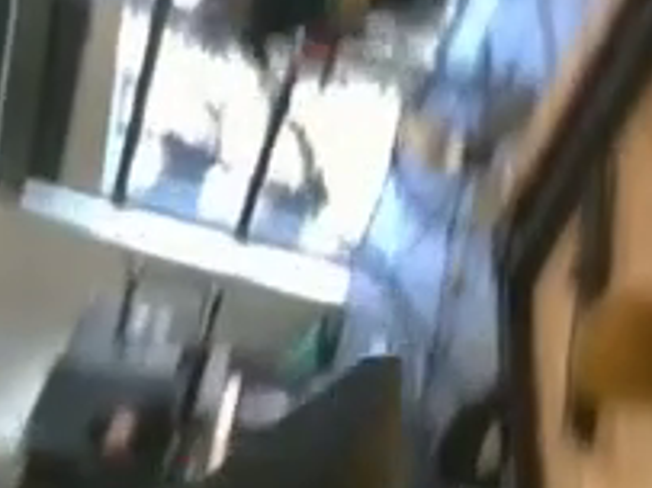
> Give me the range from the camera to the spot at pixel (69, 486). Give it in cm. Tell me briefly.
The distance from the camera to the spot at pixel (69, 486) is 404.2 cm.
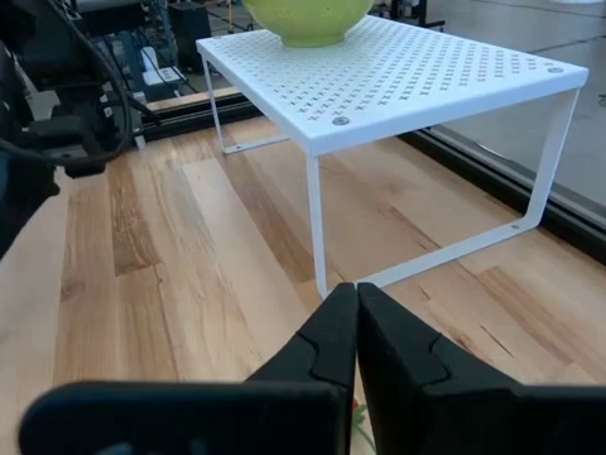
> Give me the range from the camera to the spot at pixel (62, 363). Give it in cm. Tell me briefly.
The distance from the camera to the spot at pixel (62, 363) is 28.5 cm.
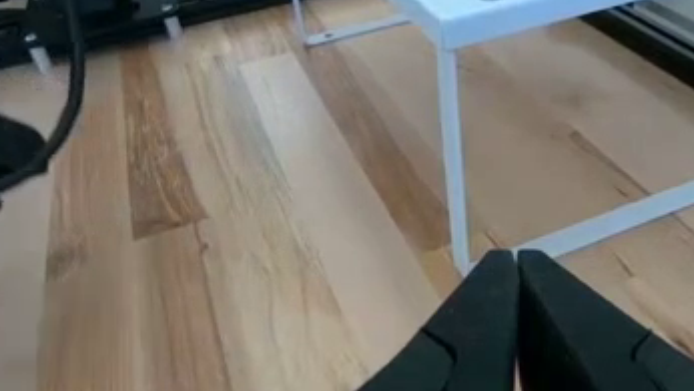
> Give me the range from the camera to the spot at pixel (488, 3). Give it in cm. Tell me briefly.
The distance from the camera to the spot at pixel (488, 3) is 22.6 cm.
